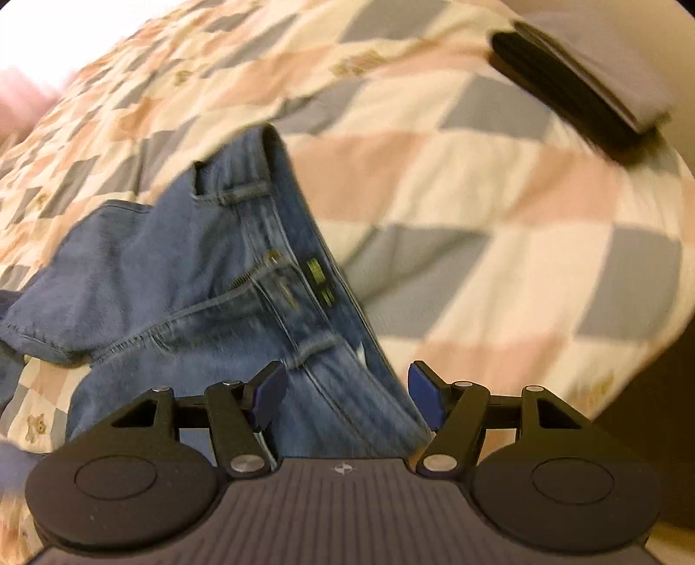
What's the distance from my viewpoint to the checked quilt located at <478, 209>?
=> 288 mm or so.
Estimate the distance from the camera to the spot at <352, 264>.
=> It's roughly 279 mm from the lens.
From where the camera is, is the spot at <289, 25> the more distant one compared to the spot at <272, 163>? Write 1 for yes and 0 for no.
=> 1
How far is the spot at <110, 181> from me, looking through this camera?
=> Somewhere near 389 mm.
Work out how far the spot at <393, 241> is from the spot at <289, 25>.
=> About 487 mm apart.
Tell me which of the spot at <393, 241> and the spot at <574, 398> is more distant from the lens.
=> The spot at <393, 241> is deeper.
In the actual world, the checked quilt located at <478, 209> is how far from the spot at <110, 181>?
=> Roughly 518 mm.
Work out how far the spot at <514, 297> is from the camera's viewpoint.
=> 242 mm.
